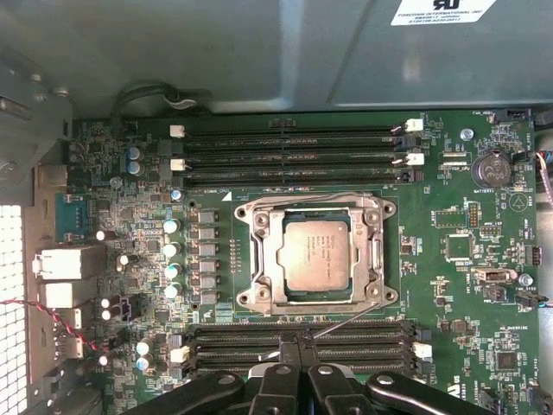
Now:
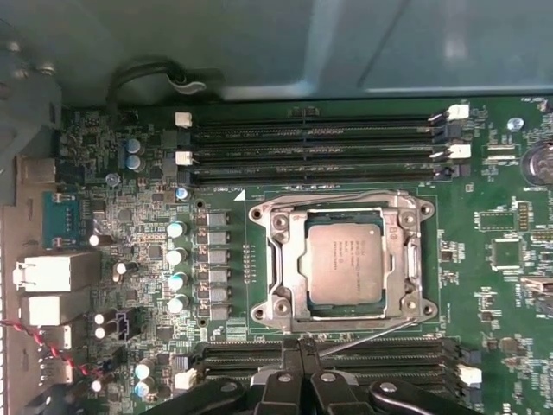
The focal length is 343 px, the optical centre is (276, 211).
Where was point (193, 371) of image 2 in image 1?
[187, 348]
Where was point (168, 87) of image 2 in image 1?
[164, 103]
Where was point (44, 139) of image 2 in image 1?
[56, 148]
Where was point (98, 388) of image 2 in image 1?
[104, 362]
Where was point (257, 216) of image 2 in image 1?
[242, 214]
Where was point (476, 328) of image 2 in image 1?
[432, 312]
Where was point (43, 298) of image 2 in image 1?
[58, 285]
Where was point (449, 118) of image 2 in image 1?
[407, 129]
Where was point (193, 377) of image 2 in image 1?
[187, 353]
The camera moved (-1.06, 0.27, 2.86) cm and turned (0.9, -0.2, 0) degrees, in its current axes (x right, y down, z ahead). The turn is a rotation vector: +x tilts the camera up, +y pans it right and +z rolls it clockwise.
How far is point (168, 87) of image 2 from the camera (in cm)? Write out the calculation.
In image 1: (164, 103)
Lens distortion: small
Without the rotation = (164, 103) rotated by (-0.9, 0.2, 0) degrees = (166, 109)
Shift in y = 109 - 87 = 22 px
Pixels from centre = 109 - 211 = -102 px
Depth = (focal length * move down - pixels from centre * move ahead) / shift = (343 * 0.27 - (-102) * 2.86) / 22 = (92.61 - (-291.72)) / 22 = 384.33 / 22 = 17.5 cm
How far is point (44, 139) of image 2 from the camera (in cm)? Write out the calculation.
In image 1: (56, 148)
Lens distortion: small
Without the rotation = (56, 148) rotated by (-0.9, 0.2, 0) degrees = (58, 154)
Shift in y = 154 - 139 = 15 px
Pixels from centre = 154 - 211 = -57 px
Depth = (focal length * move down - pixels from centre * move ahead) / shift = (343 * 0.27 - (-57) * 2.86) / 15 = (92.61 - (-163.02)) / 15 = 255.63 / 15 = 17.0 cm
